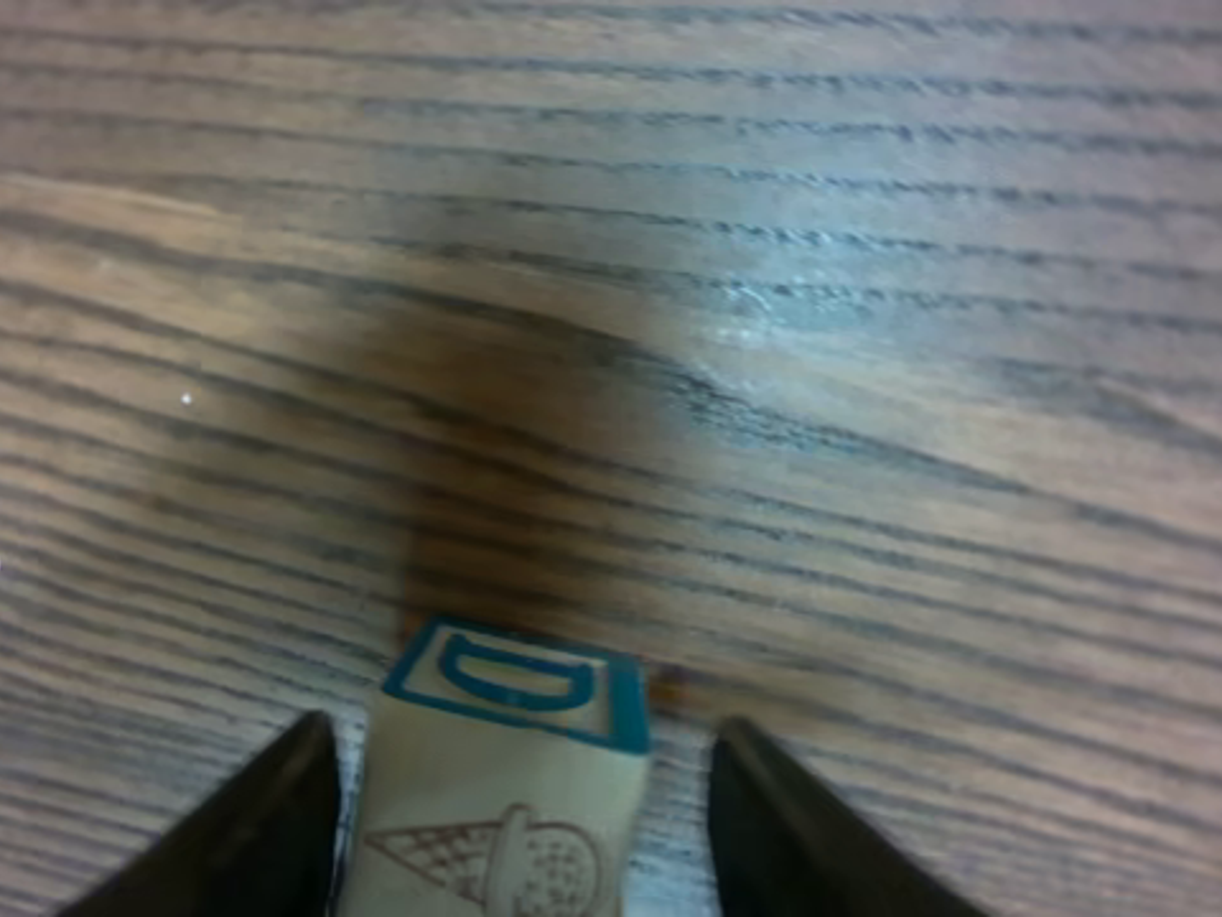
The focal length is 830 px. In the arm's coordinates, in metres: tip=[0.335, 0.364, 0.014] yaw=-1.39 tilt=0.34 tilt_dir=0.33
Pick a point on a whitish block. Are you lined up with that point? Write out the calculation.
Whitish block: pixel (507, 760)
Where the gripper would land: (517, 758)
Offset right in the picture ≈ -0.001 m
Offset up in the picture ≈ 0.005 m
Picture right, in the arm's axes = (cos(yaw), sin(yaw)) = (cos(-1.39), sin(-1.39)) = (0.180, -0.984)
Picture up, in the arm's axes = (-sin(yaw), cos(yaw)) = (0.984, 0.180)
Move = offset right × picture right + offset up × picture up = -0.001 × (0.180, -0.984) + 0.005 × (0.984, 0.180) = (0.005, 0.002) m
New position = tip + move = (0.335, 0.364) + (0.005, 0.002) = (0.340, 0.366) m
Length of the move = √(0.005² + 0.002²) = 0.005 m
Lined up (within 0.02 m)? 0.005 < 0.02, so yes
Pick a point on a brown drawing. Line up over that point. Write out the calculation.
Brown drawing: pixel (518, 864)
Where the gripper would land: (517, 758)
Offset right in the picture ≈ 0.000 m
Offset up in the picture ≈ -0.005 m
Picture right, in the arm's axes = (cos(yaw), sin(yaw)) = (cos(-1.39), sin(-1.39)) = (0.180, -0.984)
Picture up, in the arm's axes = (-sin(yaw), cos(yaw)) = (0.984, 0.180)
Move = offset right × picture right + offset up × picture up = 0.000 × (0.180, -0.984) + (-0.005) × (0.984, 0.180) = (-0.005, -0.001) m
New position = tip + move = (0.335, 0.364) + (-0.005, -0.001) = (0.330, 0.363) m
Length of the move = √((-0.005)² + (-0.001)²) = 0.005 m
Lined up already (within 0.02 m)? 0.005 < 0.02, so yes
